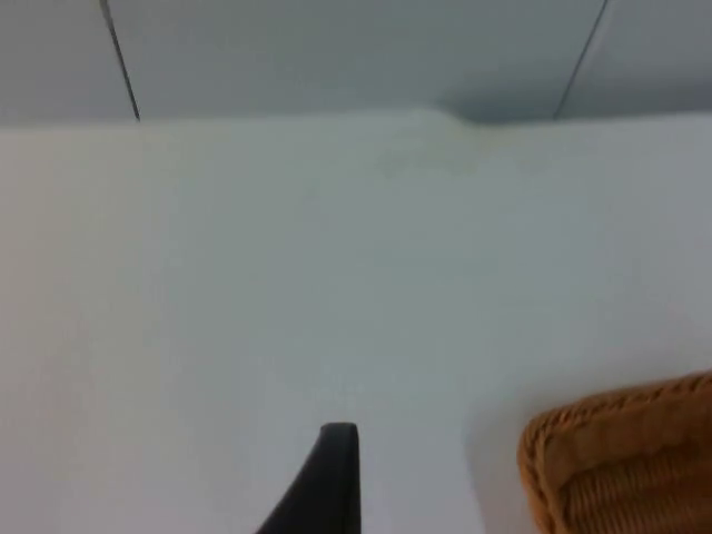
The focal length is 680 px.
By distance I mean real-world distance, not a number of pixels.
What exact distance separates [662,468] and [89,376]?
432 millimetres

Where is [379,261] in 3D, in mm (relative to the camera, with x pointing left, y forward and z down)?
(-17, 600, -15)

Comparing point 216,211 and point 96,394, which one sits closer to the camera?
point 96,394

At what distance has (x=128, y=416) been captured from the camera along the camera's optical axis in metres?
0.510

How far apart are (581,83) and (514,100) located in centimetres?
6.6

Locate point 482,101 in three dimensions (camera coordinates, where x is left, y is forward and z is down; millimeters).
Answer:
(-122, 684, -177)

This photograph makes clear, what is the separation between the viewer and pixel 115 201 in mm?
619

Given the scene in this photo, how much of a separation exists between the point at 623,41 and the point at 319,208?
323 millimetres

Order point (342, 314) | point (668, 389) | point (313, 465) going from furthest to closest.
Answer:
point (342, 314)
point (668, 389)
point (313, 465)

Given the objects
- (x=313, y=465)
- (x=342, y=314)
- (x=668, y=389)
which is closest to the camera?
(x=313, y=465)

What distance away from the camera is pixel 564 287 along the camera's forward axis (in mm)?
596

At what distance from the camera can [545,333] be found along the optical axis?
56.9cm

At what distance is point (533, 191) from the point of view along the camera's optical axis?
655 mm

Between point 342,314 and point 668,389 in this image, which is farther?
point 342,314

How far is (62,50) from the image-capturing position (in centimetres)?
58.2

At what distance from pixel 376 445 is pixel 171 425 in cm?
15.2

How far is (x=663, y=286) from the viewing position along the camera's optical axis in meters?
0.603

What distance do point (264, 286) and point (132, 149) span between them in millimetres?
202

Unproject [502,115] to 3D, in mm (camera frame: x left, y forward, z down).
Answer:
(-146, 703, -169)

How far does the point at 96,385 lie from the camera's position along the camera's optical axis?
1.714 ft

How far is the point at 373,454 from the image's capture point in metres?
0.504

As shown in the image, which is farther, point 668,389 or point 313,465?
point 668,389

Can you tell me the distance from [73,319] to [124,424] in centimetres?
10.4
